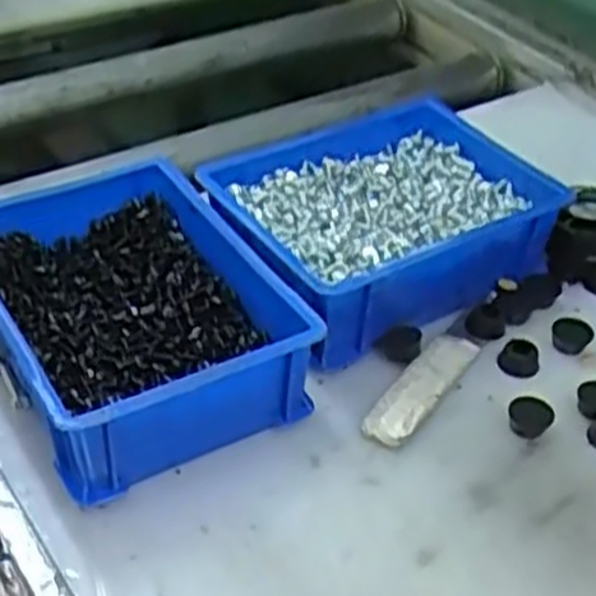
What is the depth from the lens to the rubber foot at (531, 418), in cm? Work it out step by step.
Edge pixels: (508, 416), (554, 416)
Real size across the view ≈ 2.6 cm
Apparent size = 554 - 508 = 46 px
Focal length ≈ 910 px
Depth = focal length × real size / apparent size = 910 × 2.6 / 46 = 51.4 cm
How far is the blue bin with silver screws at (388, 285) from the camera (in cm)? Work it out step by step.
Edge pixels: (197, 171), (570, 197)
Real size across the view ≈ 24.0 cm
Apparent size = √((570 - 197)² + (197 - 171)²) = 374 px
Depth = focal length × real size / apparent size = 910 × 24.0 / 374 = 58.4 cm
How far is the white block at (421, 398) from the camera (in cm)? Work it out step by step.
Edge pixels: (464, 337), (375, 440)
Real size across the view ≈ 7.8 cm
Apparent size = √((464 - 375)² + (440 - 337)²) = 136 px
Depth = focal length × real size / apparent size = 910 × 7.8 / 136 = 52.2 cm
